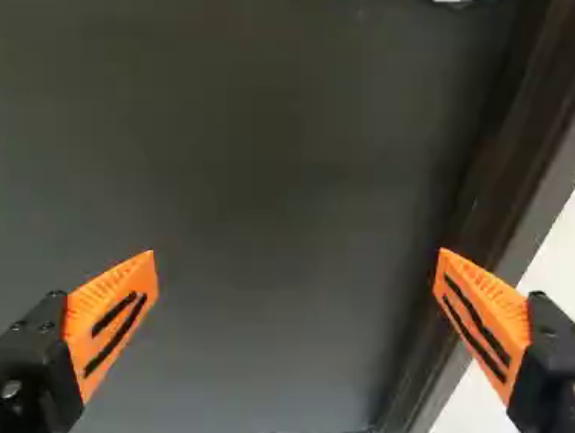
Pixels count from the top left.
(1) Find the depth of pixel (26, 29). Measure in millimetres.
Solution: approximately 282 mm
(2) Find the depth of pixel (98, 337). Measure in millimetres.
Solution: approximately 142 mm
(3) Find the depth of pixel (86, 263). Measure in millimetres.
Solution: approximately 477 mm
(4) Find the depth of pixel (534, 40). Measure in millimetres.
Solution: approximately 288 mm
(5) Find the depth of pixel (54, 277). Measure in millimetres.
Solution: approximately 493 mm
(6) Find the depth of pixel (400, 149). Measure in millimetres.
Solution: approximately 381 mm
